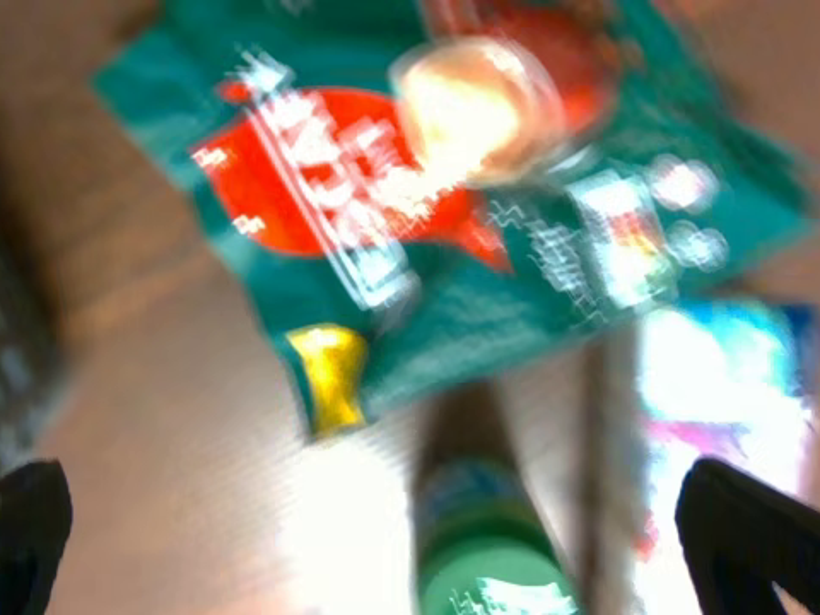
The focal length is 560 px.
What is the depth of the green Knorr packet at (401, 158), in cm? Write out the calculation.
True span ≈ 20.5 cm
Opposite edges: (210, 241), (680, 38)
Span in pixels = sqrt((680 - 210)^2 + (241 - 38)^2) = 512 px
Depth = focal length * true span / span in pixels = 560 * 20.5 / 512 = 22.4 cm
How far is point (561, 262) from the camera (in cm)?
20.0
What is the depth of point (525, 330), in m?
0.210
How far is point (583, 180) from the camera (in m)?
0.189
